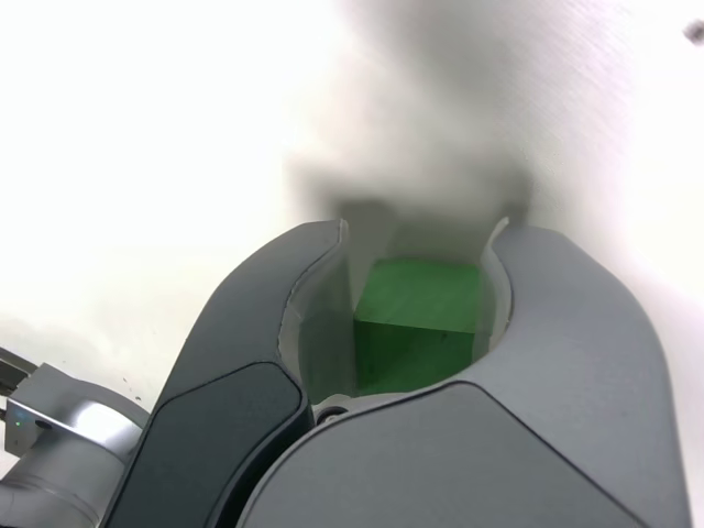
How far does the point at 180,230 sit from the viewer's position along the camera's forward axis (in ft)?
0.615

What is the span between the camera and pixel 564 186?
13.7cm

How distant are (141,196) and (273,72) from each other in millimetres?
84

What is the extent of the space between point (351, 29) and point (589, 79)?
0.224ft

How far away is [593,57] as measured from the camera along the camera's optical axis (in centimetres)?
11.4

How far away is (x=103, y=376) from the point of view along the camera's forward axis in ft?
0.906

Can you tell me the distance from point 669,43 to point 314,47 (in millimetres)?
95

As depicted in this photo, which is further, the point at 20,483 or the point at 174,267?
the point at 20,483

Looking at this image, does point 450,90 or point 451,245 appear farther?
point 451,245

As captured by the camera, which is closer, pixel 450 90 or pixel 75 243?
pixel 450 90

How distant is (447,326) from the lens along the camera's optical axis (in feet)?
0.398

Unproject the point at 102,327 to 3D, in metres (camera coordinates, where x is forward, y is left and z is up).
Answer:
(0.244, 0.141, -0.036)

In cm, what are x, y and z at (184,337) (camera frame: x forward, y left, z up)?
(23.2, 8.9, -3.9)

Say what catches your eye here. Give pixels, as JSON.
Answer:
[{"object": "green cube", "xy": [417, 319]}]

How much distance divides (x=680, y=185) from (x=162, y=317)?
0.748 ft

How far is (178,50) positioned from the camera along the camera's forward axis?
139 millimetres

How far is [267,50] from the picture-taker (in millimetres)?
133

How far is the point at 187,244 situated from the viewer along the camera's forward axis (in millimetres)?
192
